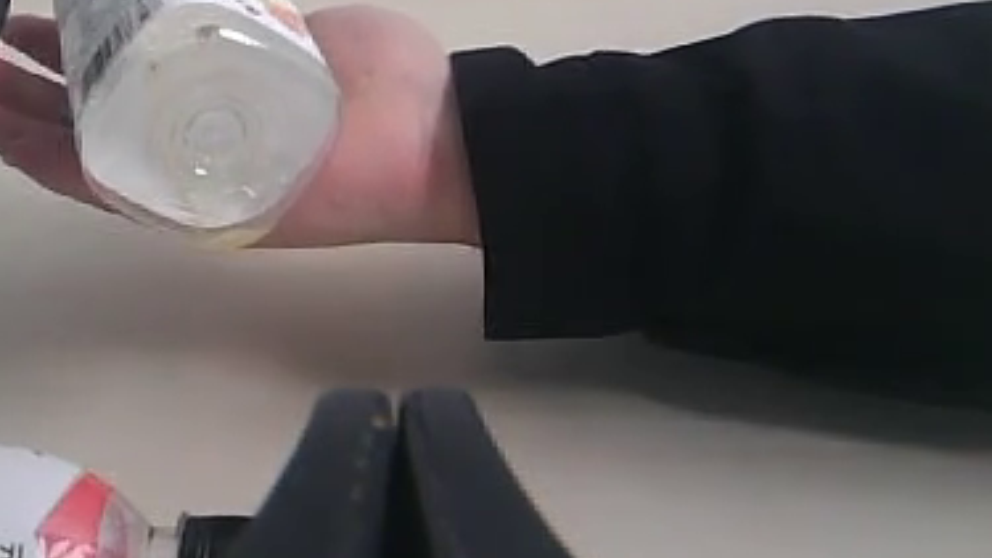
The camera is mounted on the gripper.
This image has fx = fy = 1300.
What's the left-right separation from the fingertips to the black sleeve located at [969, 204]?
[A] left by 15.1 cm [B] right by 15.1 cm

B

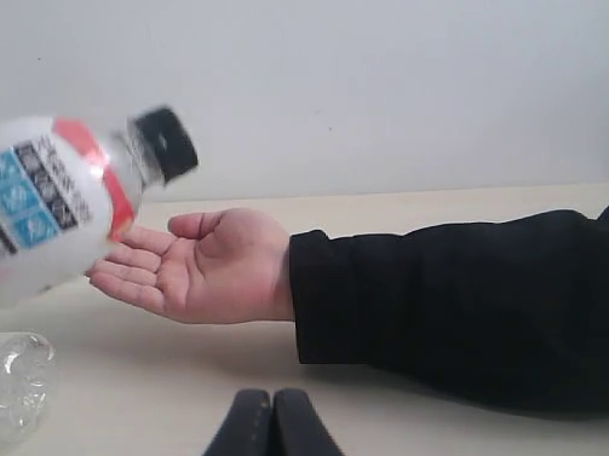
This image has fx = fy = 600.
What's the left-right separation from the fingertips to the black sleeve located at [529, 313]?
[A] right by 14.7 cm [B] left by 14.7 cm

A

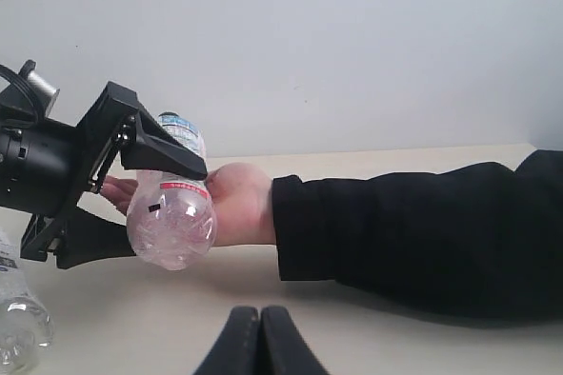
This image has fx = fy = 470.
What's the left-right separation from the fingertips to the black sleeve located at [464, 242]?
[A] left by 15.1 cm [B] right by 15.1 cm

B

